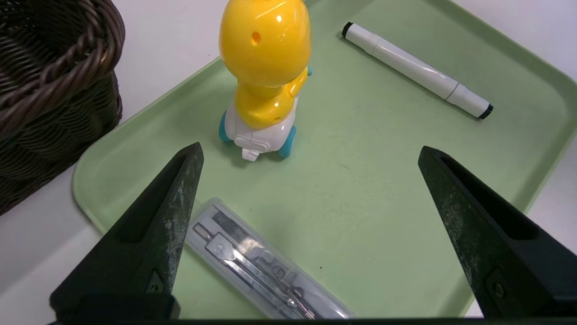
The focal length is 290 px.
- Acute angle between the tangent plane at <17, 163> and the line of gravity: 20°
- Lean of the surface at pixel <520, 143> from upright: 89°
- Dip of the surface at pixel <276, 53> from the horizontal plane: 68°
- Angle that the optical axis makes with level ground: 66°
